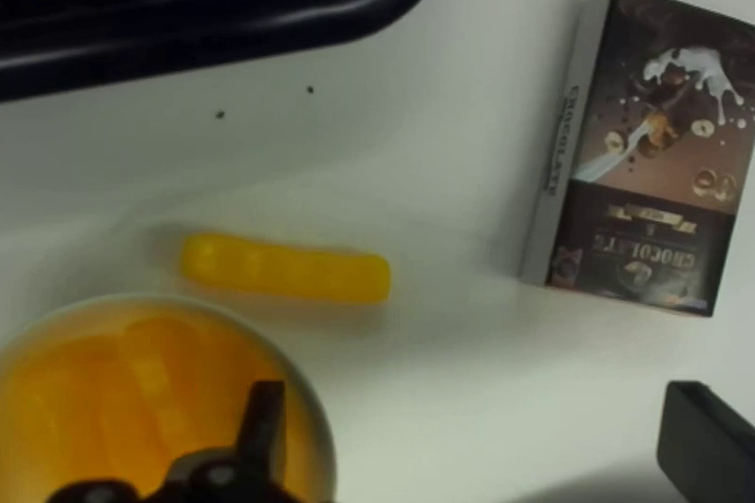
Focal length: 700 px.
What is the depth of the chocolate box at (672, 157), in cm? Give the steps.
Real size ~ 4.9 cm
Opposite edges: (556, 129), (745, 175)
Apparent size = sqrt((745 - 556)**2 + (175 - 129)**2) = 195 px
Depth = focal length * real size / apparent size = 700 * 4.9 / 195 = 17.6 cm
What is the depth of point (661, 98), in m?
0.172
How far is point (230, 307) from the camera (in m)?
0.180
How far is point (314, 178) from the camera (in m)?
0.180
